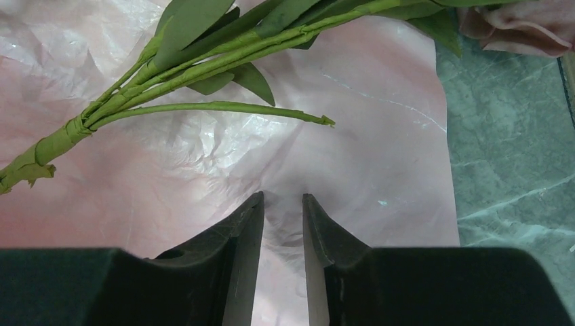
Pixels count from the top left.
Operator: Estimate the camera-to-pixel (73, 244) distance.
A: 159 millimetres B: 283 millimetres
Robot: A: 159 millimetres
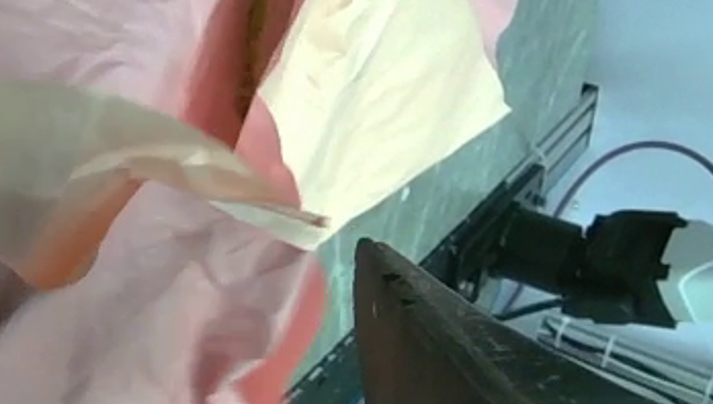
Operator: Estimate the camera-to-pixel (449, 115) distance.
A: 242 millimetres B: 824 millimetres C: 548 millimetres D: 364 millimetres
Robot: C: 548 millimetres
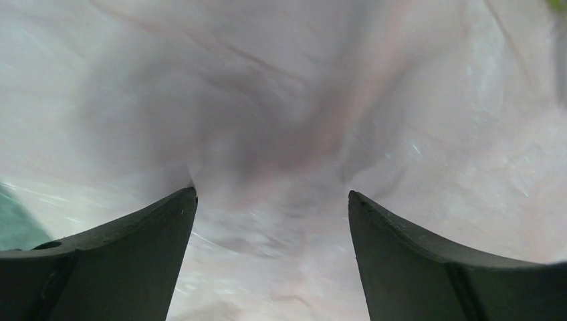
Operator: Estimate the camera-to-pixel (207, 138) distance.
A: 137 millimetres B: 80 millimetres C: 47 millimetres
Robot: A: 137 millimetres
